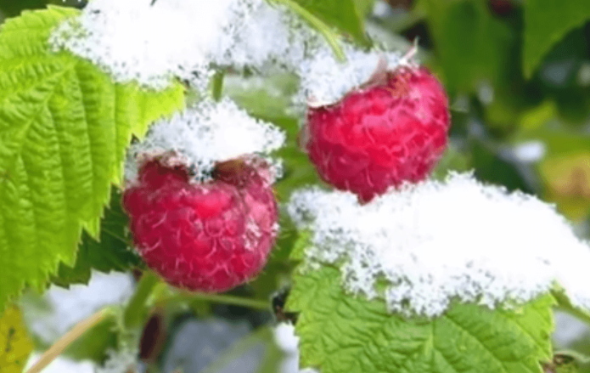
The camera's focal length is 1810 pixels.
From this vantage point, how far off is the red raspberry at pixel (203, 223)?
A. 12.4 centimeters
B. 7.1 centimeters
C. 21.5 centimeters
C. 21.5 centimeters
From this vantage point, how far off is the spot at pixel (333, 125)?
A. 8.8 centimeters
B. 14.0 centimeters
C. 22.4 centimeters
C. 22.4 centimeters
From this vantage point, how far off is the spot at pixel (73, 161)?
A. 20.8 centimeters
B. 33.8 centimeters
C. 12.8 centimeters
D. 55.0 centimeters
A. 20.8 centimeters
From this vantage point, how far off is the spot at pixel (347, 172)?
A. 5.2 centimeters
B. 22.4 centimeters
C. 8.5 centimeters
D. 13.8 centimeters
B. 22.4 centimeters
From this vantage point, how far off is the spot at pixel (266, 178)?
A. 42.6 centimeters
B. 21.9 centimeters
B. 21.9 centimeters
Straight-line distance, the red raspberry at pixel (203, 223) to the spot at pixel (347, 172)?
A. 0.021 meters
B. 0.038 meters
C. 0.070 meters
A. 0.021 meters
